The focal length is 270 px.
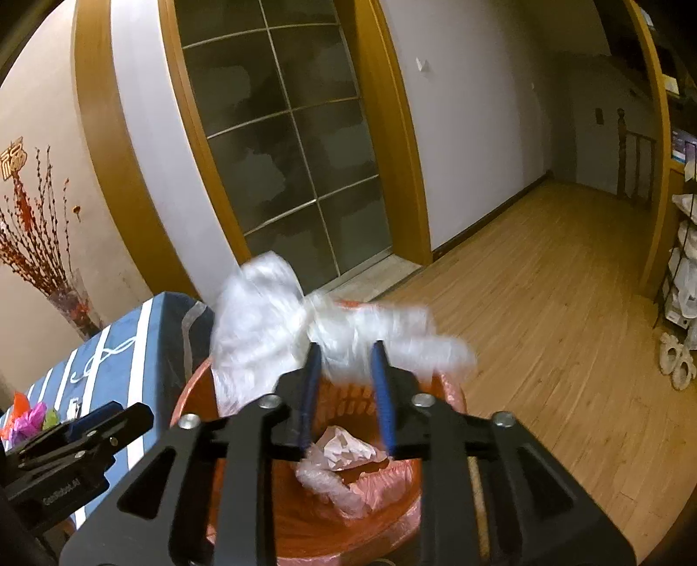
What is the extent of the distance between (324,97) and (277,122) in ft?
1.013

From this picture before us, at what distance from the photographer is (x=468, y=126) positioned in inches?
58.01

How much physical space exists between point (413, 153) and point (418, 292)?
761 mm

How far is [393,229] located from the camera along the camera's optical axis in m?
1.712

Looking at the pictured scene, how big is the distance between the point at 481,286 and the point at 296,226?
1069 mm

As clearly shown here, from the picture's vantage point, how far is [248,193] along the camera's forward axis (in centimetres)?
119.2

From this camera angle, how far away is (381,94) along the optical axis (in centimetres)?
115.7

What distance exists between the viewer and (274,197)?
127.3 centimetres

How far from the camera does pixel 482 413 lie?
0.805 meters

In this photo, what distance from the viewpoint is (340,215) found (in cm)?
152.9

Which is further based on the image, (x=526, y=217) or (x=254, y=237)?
(x=526, y=217)

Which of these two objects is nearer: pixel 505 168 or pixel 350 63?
pixel 350 63

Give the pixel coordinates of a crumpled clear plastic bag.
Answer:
(270, 314)

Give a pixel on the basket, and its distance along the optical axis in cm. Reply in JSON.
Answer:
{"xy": [453, 392], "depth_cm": 18.3}

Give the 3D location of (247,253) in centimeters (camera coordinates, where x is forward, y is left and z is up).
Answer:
(98.9, 39.0, 11.4)

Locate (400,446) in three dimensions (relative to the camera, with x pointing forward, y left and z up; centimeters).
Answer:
(6.5, -1.5, -4.6)

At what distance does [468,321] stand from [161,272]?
1337 mm

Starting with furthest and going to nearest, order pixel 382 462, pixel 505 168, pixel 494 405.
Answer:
pixel 505 168 > pixel 494 405 > pixel 382 462

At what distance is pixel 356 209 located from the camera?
5.158ft
